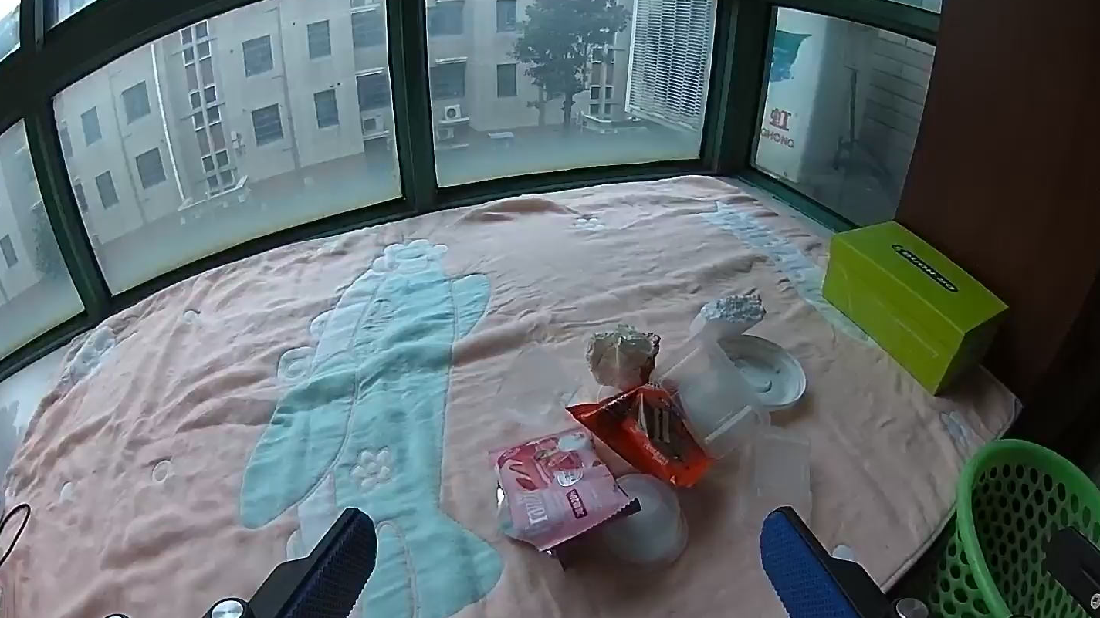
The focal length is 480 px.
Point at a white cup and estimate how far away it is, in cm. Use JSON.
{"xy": [654, 522], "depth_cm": 28.9}
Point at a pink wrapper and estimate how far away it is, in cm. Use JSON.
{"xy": [554, 491], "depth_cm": 27.3}
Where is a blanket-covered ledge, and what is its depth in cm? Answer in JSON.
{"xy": [180, 441], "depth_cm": 33.9}
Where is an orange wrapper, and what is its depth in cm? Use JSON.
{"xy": [647, 433], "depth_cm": 29.9}
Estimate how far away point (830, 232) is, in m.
0.701
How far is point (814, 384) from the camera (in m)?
0.410
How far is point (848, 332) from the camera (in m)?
0.479
